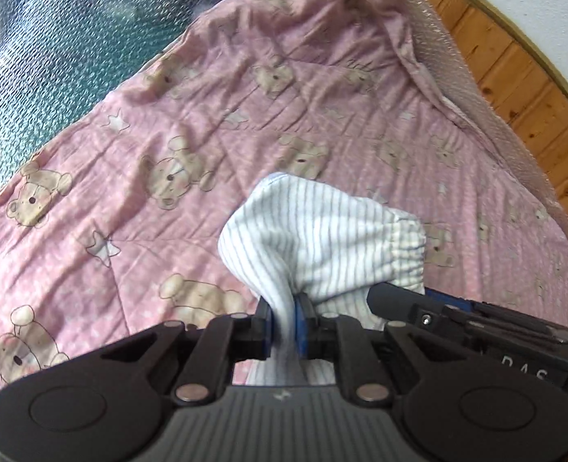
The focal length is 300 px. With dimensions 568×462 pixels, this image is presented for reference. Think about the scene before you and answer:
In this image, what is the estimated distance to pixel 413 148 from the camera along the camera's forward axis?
37.6 centimetres

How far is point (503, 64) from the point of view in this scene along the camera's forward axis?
0.343m

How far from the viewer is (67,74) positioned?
0.754ft

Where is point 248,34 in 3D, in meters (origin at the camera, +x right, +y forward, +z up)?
(-0.042, 0.304, 0.232)

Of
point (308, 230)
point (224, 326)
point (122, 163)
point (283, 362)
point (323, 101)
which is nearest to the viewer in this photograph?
point (224, 326)

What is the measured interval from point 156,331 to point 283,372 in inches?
2.87

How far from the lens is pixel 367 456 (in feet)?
0.135

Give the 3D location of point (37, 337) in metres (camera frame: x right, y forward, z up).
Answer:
(-0.162, 0.142, -0.069)

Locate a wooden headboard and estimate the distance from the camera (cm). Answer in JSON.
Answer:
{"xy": [526, 91], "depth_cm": 34.7}

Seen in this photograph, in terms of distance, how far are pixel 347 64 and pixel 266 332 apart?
378 mm

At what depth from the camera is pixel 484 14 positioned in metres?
0.301

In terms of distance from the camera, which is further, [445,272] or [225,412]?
[445,272]

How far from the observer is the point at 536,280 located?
361 millimetres

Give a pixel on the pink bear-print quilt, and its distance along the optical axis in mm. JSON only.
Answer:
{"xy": [159, 127], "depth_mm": 245}

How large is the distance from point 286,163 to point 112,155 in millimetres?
157

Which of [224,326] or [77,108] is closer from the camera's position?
[224,326]

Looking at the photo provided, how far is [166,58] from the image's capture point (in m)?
0.268

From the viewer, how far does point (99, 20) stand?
0.244 m

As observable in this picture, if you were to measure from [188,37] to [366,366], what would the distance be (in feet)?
1.148
